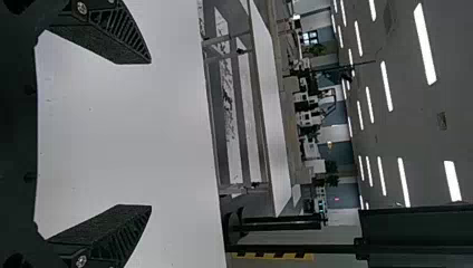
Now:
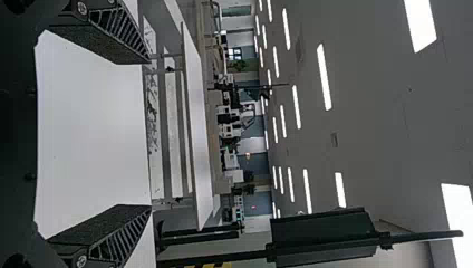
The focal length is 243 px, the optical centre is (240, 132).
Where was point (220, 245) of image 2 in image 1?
[301, 235]
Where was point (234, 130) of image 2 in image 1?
[313, 117]
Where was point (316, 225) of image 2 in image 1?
[422, 221]
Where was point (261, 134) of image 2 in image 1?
[344, 121]
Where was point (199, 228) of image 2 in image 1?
[275, 215]
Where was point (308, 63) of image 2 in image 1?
[401, 31]
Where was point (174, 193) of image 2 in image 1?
[253, 179]
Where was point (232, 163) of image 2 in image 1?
[312, 153]
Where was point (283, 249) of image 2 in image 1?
[377, 246]
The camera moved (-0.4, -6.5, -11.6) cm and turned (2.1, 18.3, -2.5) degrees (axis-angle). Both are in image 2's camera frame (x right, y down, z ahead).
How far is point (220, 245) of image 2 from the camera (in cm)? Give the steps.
Same point in image 1: (301, 235)
Lens distortion: small
Without the rotation = (301, 235) rotated by (-2.1, -18.3, 2.5) degrees = (218, 244)
Shift in x = 218 - 220 = -2 px, too small to triangulate
Depth ~ 268.8 cm
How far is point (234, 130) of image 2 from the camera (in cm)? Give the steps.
Same point in image 1: (313, 117)
Lens distortion: small
Without the rotation = (313, 117) rotated by (-2.1, -18.3, 2.5) degrees = (234, 128)
Shift in y = 128 - 130 = -2 px, too small to triangulate
Depth ~ 1022.9 cm
